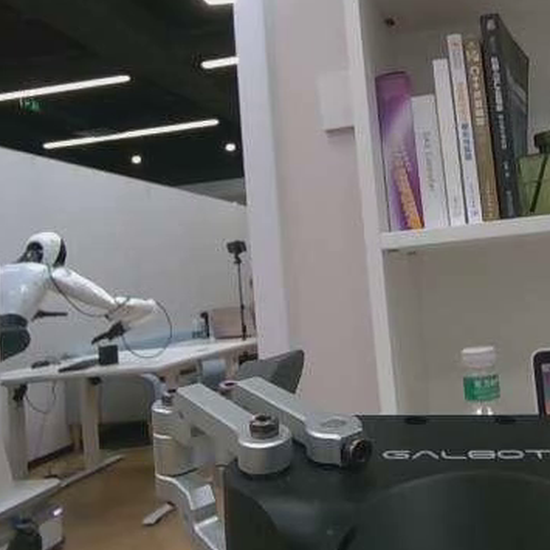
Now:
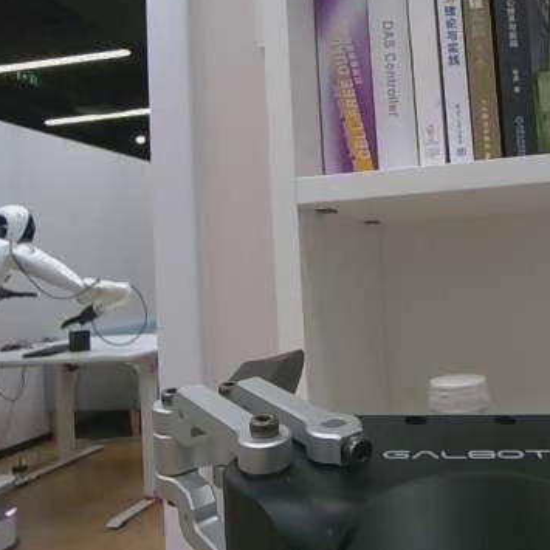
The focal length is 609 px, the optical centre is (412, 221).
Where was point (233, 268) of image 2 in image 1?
[309, 287]
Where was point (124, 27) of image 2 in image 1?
[124, 54]
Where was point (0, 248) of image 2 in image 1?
[38, 272]
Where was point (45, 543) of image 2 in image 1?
[88, 539]
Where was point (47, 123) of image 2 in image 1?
[46, 146]
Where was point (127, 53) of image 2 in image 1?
[126, 79]
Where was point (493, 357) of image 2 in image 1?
[495, 342]
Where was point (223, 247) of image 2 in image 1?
[302, 272]
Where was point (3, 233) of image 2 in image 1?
[39, 258]
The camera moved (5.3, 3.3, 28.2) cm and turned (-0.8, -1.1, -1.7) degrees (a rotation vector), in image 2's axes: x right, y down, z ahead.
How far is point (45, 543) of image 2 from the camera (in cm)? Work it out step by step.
Same point in image 1: (88, 539)
Lens distortion: small
Corrected for the turn = (88, 539) rotated by (0.8, 1.1, 1.7) degrees = (96, 516)
Shift in x = 96 - 45 = 51 px
Pixels from centre = 96 - 412 = -316 px
Depth = (focal length * move right - pixels from centre * move ahead) / shift = (609 * 5.3 - (-316) * 28.2) / 51 = (3227.7 - (-8911.2)) / 51 = 12138.9 / 51 = 238.0 cm
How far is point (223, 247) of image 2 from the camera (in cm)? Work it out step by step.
Same point in image 1: (302, 272)
Lens distortion: small
Corrected for the turn = (302, 272) rotated by (0.8, 1.1, 1.7) degrees = (313, 260)
Shift in x = 313 - 223 = 90 px
Pixels from centre = 313 - 412 = -99 px
Depth = (focal length * move right - pixels from centre * move ahead) / shift = (609 * 5.3 - (-99) * 28.2) / 90 = (3227.7 - (-2791.8)) / 90 = 6019.5 / 90 = 66.9 cm
